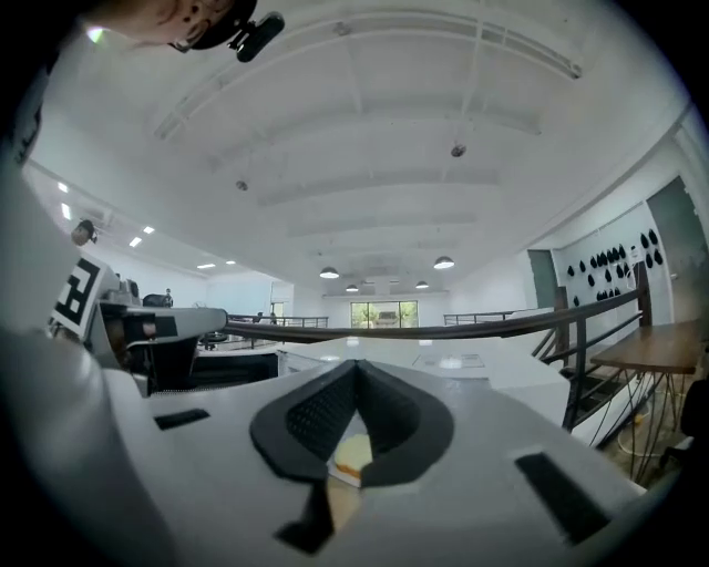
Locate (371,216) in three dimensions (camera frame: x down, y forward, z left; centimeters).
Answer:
(-167.9, 430.3, -43.1)

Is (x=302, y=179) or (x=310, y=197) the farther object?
(x=310, y=197)

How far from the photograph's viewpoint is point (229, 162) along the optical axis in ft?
7.215

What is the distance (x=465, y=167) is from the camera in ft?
8.324

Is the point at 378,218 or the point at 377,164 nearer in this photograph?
the point at 377,164

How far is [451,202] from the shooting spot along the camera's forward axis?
11.618 feet

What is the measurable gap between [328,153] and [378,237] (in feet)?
9.775

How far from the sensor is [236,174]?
2.505 metres

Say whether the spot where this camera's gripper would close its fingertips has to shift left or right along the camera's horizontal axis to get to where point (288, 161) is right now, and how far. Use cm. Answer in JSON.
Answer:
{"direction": "left", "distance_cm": 120.8}

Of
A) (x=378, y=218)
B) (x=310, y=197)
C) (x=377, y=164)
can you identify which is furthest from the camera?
(x=378, y=218)

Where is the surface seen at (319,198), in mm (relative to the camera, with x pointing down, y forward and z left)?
(-1862, 3608, 830)

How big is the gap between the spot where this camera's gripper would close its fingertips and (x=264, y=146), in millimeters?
3326

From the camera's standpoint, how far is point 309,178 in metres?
3.043

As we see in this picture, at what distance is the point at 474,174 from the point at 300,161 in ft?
11.164

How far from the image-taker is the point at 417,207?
152.47 inches

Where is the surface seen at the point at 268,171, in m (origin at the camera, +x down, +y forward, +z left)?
(-2.081, 2.680, 1.670)

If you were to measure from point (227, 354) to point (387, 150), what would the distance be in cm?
327.4

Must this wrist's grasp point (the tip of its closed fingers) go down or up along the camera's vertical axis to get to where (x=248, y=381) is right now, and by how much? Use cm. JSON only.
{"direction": "down", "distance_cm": 13.8}

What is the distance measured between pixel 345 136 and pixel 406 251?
4.242 m

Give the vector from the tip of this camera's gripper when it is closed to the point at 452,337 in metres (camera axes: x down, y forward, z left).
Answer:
(0.186, 0.506, -0.406)

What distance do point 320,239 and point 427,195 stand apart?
3.285 metres

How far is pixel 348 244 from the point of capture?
546.9cm

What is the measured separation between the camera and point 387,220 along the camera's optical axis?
14.607 feet

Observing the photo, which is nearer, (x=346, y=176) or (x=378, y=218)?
(x=346, y=176)

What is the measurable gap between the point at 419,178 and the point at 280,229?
3.889 metres

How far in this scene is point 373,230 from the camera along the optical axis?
4.713 metres

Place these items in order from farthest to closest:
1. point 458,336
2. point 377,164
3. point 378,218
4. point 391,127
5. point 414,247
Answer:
1. point 414,247
2. point 378,218
3. point 377,164
4. point 391,127
5. point 458,336
